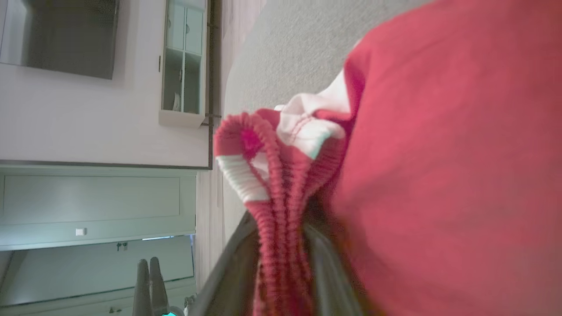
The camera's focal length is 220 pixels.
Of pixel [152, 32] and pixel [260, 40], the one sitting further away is pixel [152, 32].
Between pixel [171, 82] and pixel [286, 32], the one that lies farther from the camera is pixel [171, 82].
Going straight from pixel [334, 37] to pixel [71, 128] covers 7 feet.
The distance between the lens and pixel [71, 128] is 5 feet.
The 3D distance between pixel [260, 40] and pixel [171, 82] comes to 6 feet.
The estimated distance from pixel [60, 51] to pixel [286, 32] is 8 feet.
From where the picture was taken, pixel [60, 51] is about 5 feet away.
